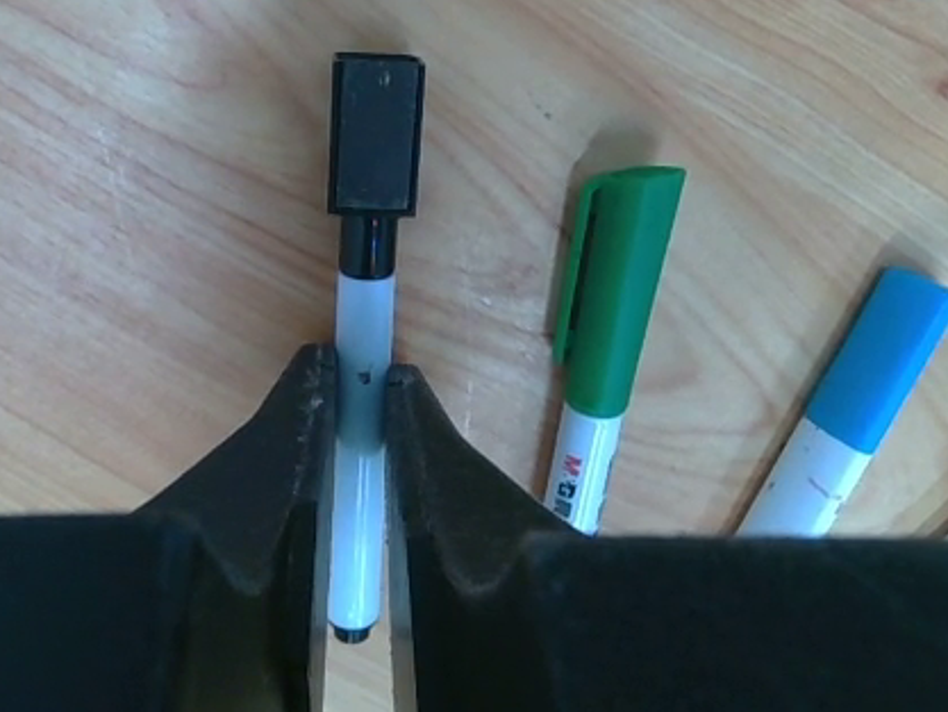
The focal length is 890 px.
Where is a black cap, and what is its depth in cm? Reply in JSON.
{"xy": [376, 135], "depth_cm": 12.4}
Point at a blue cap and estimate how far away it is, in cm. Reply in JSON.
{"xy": [887, 360], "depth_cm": 14.8}
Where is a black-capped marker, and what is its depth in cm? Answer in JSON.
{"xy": [353, 333], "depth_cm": 13.7}
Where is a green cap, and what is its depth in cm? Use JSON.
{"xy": [619, 287], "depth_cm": 13.9}
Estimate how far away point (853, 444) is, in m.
0.15
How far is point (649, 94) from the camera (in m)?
0.14
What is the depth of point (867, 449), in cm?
15.0
